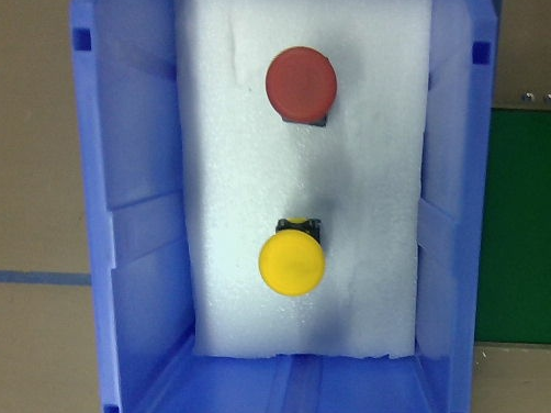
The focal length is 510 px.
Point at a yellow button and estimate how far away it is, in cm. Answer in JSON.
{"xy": [292, 261], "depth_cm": 29.2}
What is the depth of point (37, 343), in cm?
41.7
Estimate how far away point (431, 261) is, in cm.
32.2
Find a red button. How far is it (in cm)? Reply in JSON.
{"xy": [302, 86], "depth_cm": 27.5}
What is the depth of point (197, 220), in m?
0.363
